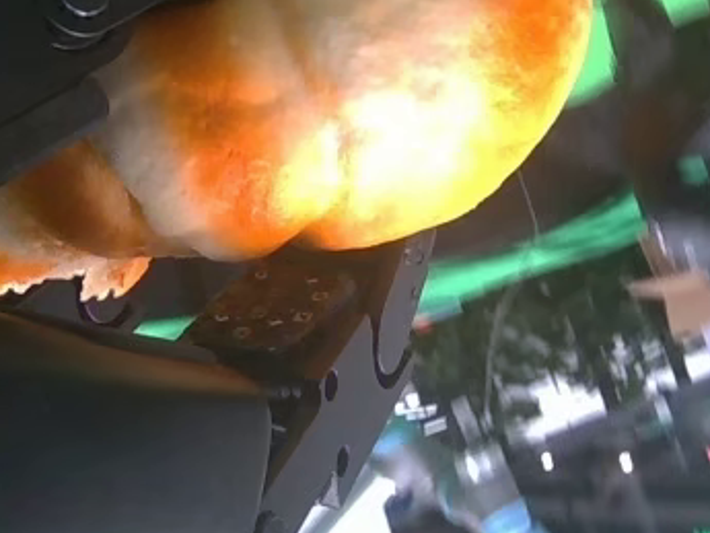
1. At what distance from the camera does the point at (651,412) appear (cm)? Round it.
It's roughly 472 centimetres from the lens.
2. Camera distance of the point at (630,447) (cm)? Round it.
Its depth is about 478 centimetres.
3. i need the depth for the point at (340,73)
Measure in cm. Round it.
Roughly 9 centimetres from the viewpoint.
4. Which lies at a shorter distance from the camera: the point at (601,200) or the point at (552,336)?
That's the point at (601,200).
